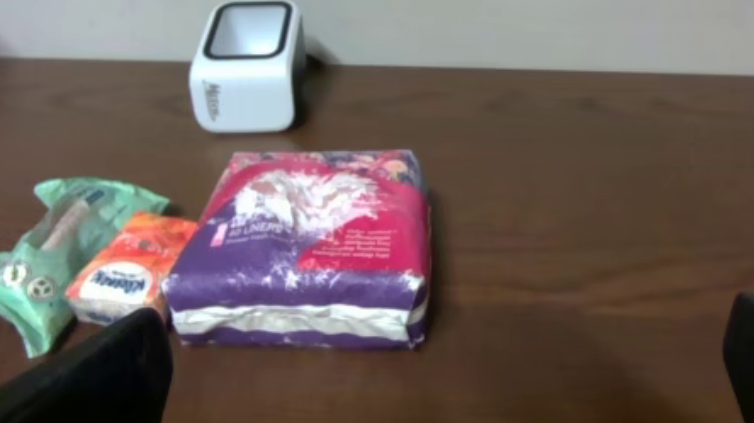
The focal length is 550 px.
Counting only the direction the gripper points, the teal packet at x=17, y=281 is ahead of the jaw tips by 16.1cm.
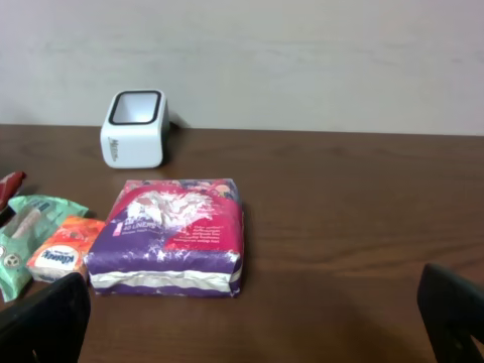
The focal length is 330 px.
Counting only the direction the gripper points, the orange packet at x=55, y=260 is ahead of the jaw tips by 15.8cm.
